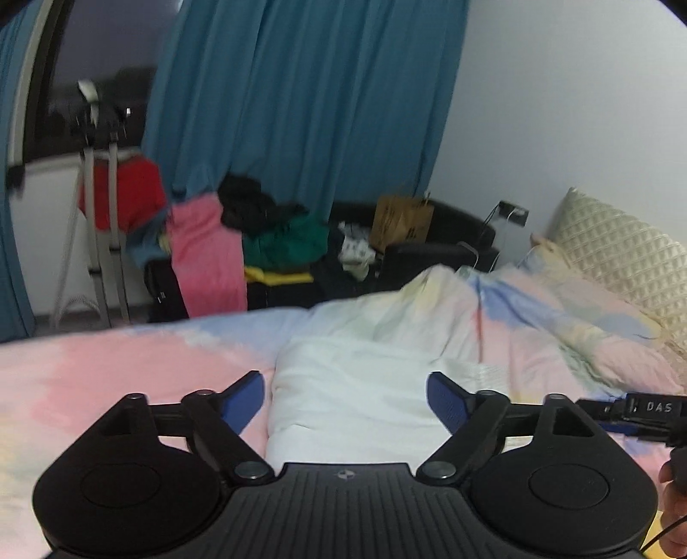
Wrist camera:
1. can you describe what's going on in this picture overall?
it's a bedroom seen over a black two-jawed gripper, with a white piece of cloth lying on a pastel bed. behind the bed there's a pile of clothes on dark furniture, a tripod and long curtains by a window.
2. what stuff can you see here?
there's a bed with pastel bedding, a white cloth, a pile of clothes, a brown paper bag, a tripod, curtains and a black gripper.
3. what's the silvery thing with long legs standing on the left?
a tripod
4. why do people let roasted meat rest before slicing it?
resting helps the meat hold onto its juices so it stays moist when you cut it.
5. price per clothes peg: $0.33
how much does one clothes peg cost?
$0.33
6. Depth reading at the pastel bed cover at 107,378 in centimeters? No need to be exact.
38 cm
